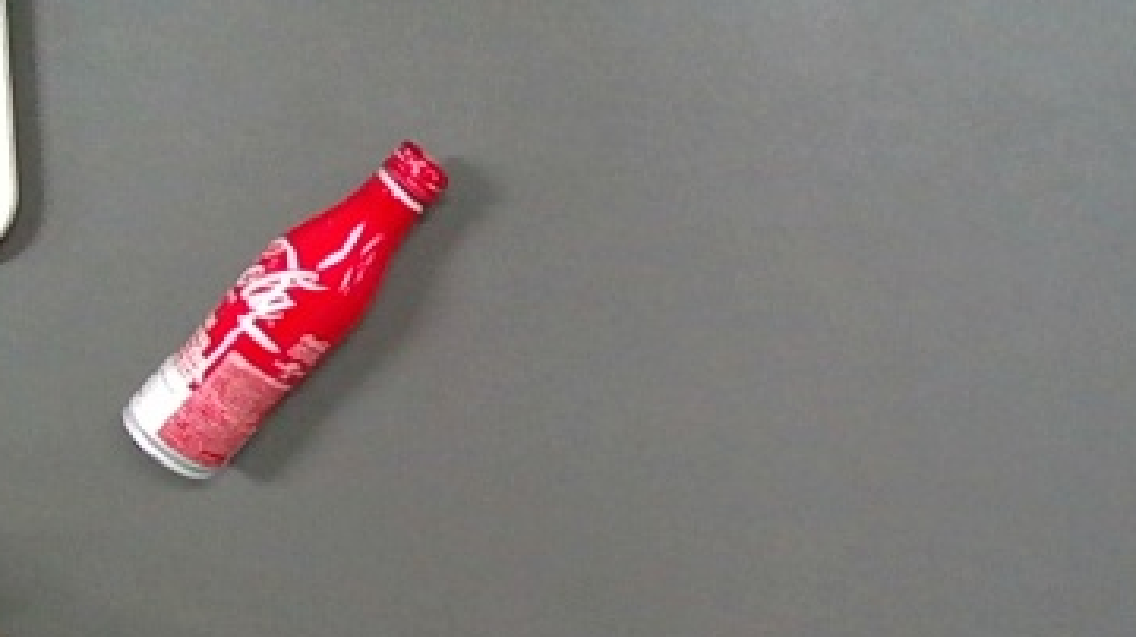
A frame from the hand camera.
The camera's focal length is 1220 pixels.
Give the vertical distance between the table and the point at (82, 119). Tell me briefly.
Its height is 0.0 cm.
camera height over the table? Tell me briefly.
The camera is at 59.7 cm.
